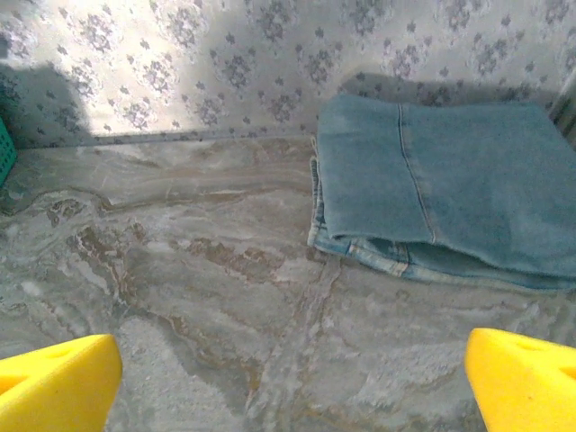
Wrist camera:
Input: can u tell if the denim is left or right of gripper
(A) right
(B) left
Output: A
